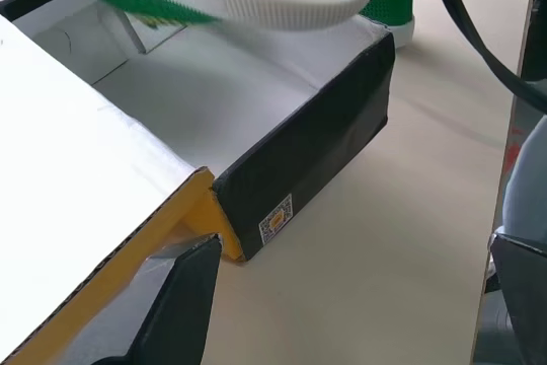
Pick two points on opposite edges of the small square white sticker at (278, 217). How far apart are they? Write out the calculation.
True span ≈ 2.3 cm
Endpoints: (260, 235), (292, 204)
Apparent span = √((292 - 260)² + (235 - 204)²) = 45 px
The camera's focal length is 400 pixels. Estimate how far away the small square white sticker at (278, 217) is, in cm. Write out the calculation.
Depth = focal length × true span / apparent span = 400 × 2.3 / 45 = 20.4 cm
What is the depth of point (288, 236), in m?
0.209
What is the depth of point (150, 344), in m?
0.063
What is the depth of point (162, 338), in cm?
6.6
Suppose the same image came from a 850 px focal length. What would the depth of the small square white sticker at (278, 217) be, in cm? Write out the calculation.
Depth = focal length × true span / apparent span = 850 × 2.3 / 45 = 43.4 cm
